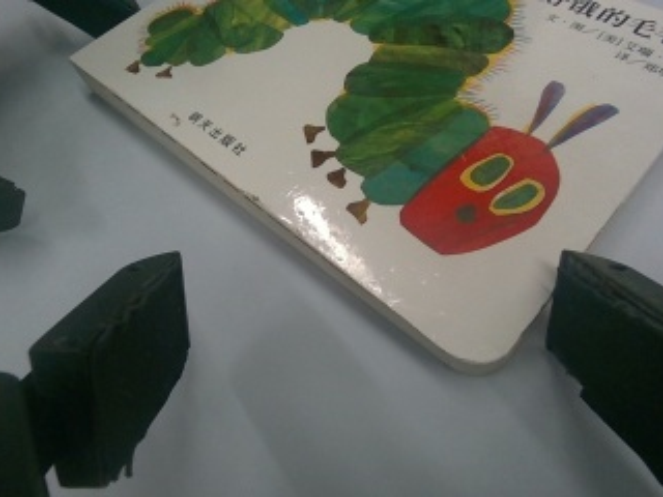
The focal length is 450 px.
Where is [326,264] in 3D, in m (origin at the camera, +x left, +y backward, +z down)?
(0.001, -0.105, 0.004)

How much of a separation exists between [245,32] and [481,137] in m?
0.092

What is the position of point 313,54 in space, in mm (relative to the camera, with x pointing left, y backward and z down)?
(5, -141, -61)

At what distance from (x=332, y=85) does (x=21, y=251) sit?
0.359 feet

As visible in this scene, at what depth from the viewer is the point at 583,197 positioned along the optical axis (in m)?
0.099

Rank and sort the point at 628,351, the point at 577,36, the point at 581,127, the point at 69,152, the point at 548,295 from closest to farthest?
1. the point at 628,351
2. the point at 548,295
3. the point at 581,127
4. the point at 577,36
5. the point at 69,152

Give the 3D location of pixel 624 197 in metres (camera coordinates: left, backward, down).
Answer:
(-0.067, -0.102, -0.012)

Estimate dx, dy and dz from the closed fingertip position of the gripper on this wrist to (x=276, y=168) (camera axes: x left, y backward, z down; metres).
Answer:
(0.022, -0.002, -0.027)

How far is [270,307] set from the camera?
117mm

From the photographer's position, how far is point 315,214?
0.340 feet

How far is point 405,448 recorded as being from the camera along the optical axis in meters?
0.095

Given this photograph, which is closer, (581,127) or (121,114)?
(581,127)

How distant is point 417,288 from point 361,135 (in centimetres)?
4.6

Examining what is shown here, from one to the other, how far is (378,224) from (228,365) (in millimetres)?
50

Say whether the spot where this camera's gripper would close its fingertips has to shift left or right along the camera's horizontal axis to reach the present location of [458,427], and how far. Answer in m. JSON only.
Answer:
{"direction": "right", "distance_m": 0.019}

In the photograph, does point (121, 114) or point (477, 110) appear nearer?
point (477, 110)

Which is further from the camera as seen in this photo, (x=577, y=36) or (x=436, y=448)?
(x=577, y=36)

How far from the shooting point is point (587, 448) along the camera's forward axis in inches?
3.56

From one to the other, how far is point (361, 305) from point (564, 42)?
9.8cm

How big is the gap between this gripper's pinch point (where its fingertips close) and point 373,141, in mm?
34

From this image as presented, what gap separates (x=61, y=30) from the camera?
20.9 centimetres

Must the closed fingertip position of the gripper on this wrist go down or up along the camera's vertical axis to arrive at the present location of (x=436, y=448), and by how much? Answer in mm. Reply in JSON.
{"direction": "down", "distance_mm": 36}

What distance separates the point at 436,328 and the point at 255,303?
5.1cm

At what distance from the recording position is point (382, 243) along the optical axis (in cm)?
9.8

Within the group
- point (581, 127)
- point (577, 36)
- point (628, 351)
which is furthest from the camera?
point (577, 36)

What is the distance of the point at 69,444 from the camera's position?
0.061 m

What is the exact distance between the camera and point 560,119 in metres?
0.113
